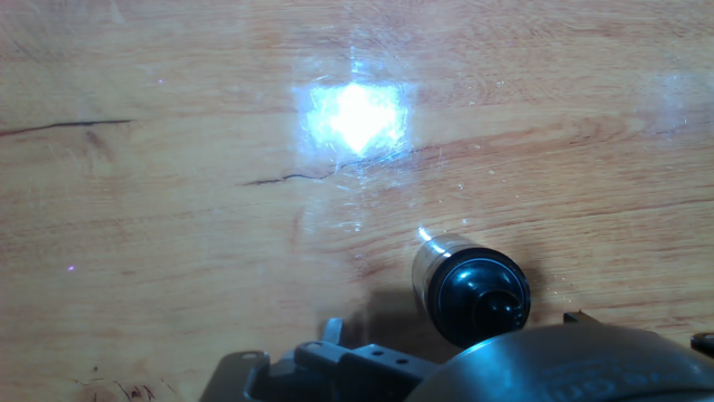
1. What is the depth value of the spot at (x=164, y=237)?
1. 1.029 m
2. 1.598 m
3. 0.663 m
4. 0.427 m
4. 0.427 m
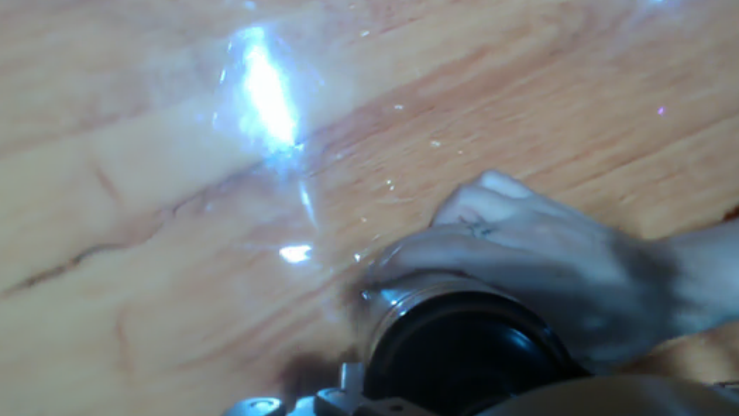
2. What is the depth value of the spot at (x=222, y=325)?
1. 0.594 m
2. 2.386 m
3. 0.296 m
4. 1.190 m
3. 0.296 m
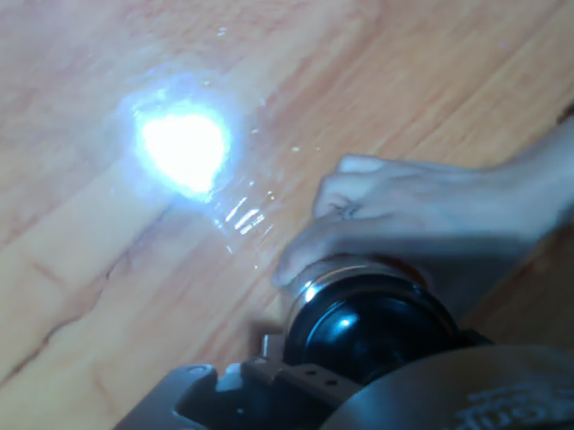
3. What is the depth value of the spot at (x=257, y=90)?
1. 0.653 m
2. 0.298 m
2. 0.298 m
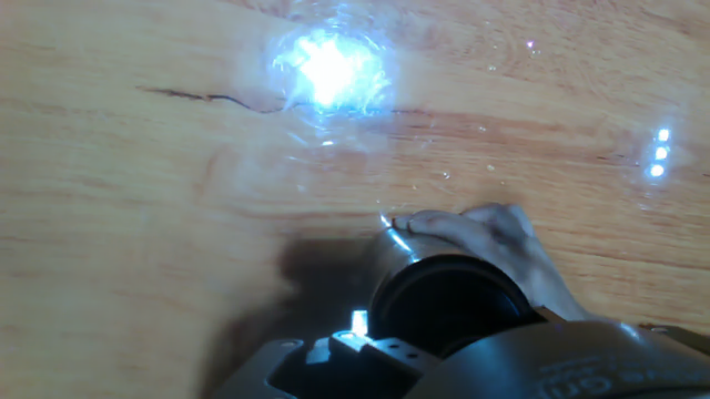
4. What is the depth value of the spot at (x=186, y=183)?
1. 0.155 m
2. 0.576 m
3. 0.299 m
3. 0.299 m
